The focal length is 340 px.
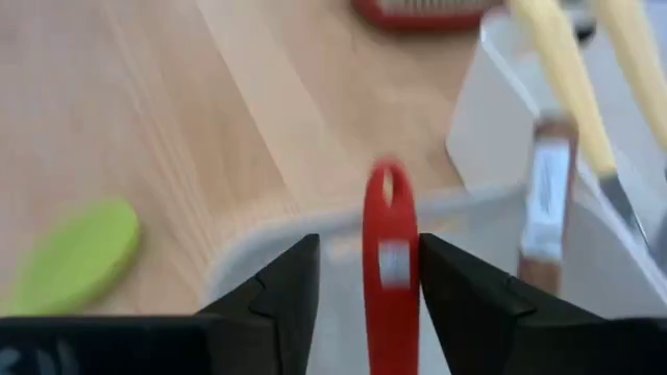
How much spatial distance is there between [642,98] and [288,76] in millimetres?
230

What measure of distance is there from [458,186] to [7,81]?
1.110 ft

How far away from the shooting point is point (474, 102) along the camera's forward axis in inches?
7.52

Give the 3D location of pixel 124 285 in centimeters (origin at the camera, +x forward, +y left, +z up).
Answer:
(18.4, 11.6, -5.3)

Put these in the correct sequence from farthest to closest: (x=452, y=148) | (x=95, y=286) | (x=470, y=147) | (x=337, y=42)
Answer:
(x=337, y=42), (x=452, y=148), (x=470, y=147), (x=95, y=286)

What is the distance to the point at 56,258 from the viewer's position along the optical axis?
0.175m

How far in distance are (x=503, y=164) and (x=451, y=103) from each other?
10.7cm

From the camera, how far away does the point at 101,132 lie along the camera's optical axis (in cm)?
23.3

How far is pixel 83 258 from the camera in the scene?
0.581 ft

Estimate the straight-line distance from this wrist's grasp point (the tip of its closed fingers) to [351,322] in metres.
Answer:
0.087

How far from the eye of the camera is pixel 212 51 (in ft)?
0.924

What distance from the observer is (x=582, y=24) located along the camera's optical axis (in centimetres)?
20.5

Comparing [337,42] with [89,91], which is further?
[337,42]

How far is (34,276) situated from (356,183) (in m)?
0.183

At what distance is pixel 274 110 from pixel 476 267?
0.678 ft

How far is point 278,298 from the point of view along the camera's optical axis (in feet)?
0.210

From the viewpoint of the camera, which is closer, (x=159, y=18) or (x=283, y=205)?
(x=283, y=205)

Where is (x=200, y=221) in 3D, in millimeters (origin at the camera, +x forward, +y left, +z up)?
(205, 82, -19)

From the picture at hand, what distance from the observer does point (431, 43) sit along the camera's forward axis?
306 millimetres

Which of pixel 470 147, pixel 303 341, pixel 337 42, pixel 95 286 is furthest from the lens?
pixel 337 42

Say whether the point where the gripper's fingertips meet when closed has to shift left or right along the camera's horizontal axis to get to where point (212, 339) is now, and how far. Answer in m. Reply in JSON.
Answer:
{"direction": "left", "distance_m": 0.024}

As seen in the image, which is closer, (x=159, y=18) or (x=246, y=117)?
(x=246, y=117)

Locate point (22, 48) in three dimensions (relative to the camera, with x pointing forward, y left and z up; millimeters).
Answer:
(268, 251, 113)

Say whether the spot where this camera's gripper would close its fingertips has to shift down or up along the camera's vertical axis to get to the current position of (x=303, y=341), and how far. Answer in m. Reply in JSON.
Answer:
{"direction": "down", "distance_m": 0.018}

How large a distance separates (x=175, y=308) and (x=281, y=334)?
0.476 ft

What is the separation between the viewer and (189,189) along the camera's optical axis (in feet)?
0.709

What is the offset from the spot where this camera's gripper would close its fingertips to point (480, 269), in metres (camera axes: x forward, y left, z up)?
(-0.031, -0.023, 0.000)
